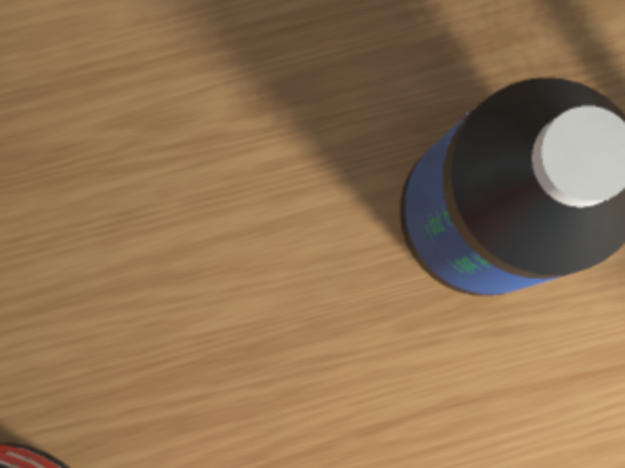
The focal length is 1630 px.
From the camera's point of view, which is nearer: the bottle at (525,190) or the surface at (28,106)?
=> The bottle at (525,190)
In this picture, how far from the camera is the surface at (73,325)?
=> 654 mm
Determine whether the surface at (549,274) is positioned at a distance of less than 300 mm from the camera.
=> Nope
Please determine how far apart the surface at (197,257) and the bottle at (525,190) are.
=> 175 mm
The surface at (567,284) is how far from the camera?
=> 676 mm
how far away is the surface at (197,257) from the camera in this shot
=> 662 mm
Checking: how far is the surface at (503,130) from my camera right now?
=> 544 mm
